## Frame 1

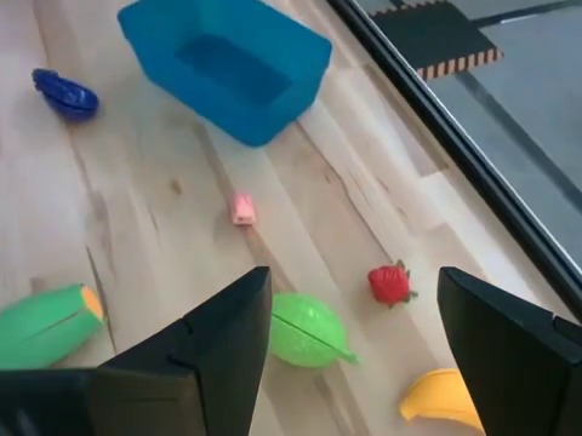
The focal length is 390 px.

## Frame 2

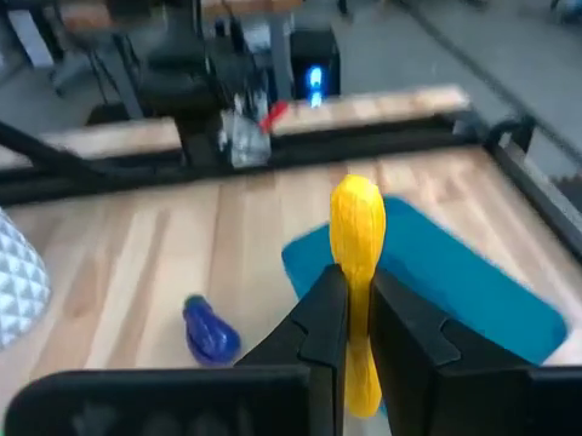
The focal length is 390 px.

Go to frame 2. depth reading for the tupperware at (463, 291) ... 12.7 inches.
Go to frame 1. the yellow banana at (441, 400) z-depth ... 10.8 inches.
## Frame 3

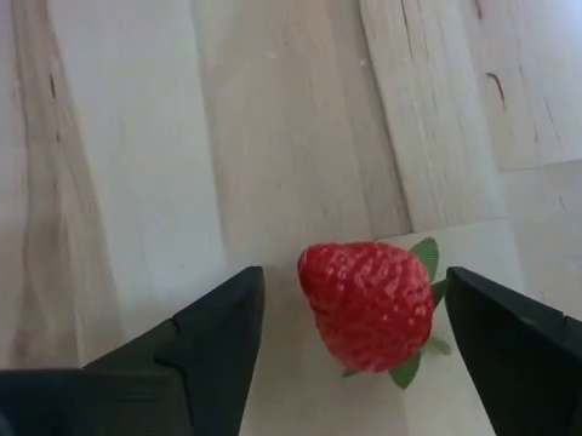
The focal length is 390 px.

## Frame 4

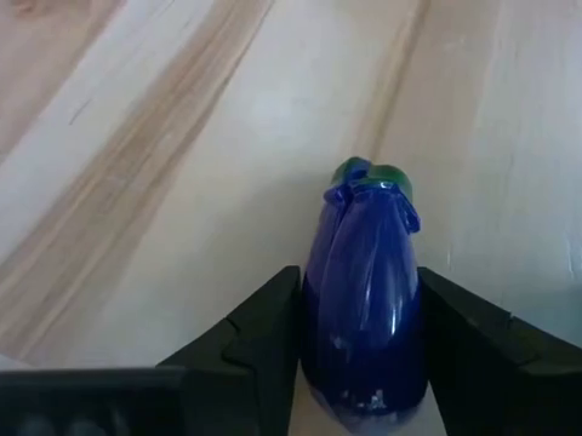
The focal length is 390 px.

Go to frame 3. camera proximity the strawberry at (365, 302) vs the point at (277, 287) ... The strawberry at (365, 302).
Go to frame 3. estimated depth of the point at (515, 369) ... 2.8 inches.
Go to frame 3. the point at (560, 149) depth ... 4.7 inches.
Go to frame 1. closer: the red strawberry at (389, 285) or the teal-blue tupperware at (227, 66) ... The red strawberry.
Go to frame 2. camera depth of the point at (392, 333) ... 3.1 inches.
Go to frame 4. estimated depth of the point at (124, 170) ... 4.7 inches.
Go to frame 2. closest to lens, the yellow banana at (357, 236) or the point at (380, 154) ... The yellow banana at (357, 236).
